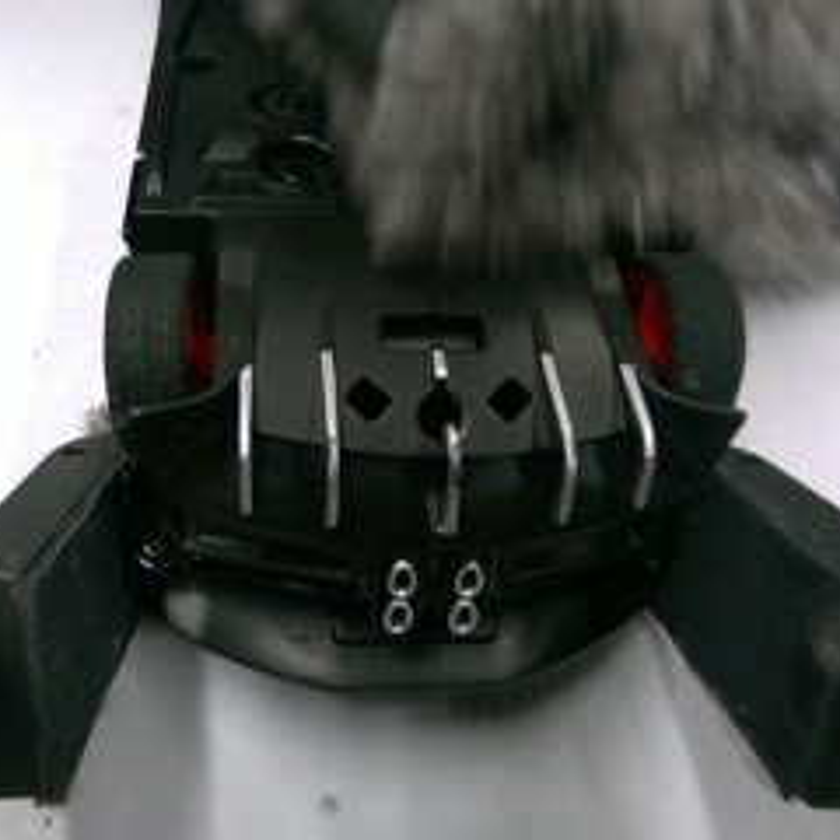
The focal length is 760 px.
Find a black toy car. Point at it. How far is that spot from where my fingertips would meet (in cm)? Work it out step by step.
Where the fingertips would meet: pixel (381, 464), depth ≈ 11.2 cm
Black toy car: pixel (421, 439), depth ≈ 7.0 cm
Ahead = object depth - fingertip depth = 7.0 - 11.2 = -4.2 cm
Right of the fingertips ≈ 0.0 cm
Down from the fingertips ≈ -0.5 cm
Straight-line distance = sqrt(ahead^2 + right^2 + down^2) = sqrt((-4.2)^2 + 0.0^2 + (-0.5)^2) = 4.2 cm
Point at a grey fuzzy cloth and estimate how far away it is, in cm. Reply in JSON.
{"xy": [645, 117], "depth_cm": 8.5}
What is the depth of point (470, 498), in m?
0.071
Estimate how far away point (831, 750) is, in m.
0.062
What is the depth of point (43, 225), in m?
0.134
